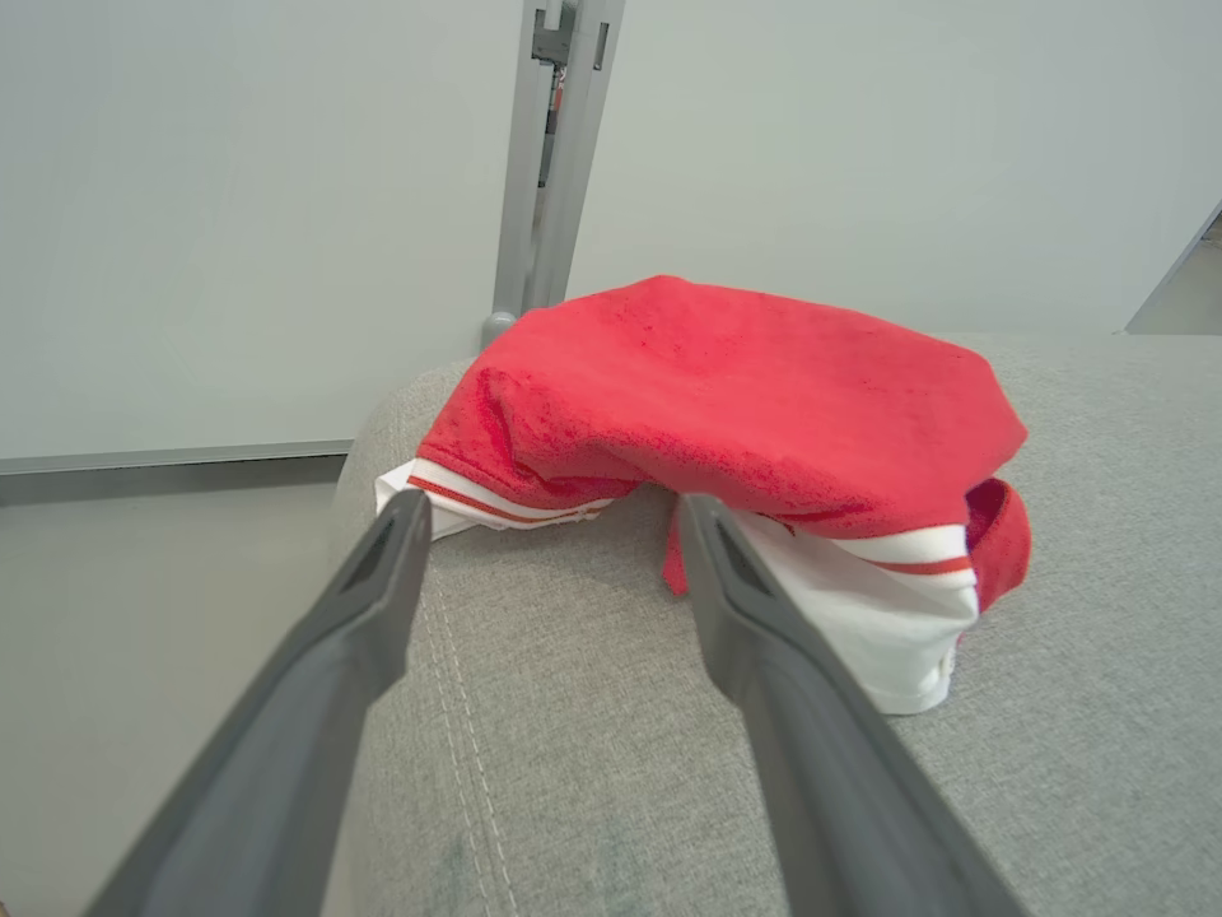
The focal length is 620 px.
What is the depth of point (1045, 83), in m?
0.632
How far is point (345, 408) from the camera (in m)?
0.668
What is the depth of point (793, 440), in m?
0.191
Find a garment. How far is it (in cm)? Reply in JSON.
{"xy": [777, 403], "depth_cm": 22.1}
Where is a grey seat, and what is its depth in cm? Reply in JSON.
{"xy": [1127, 746], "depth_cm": 19.5}
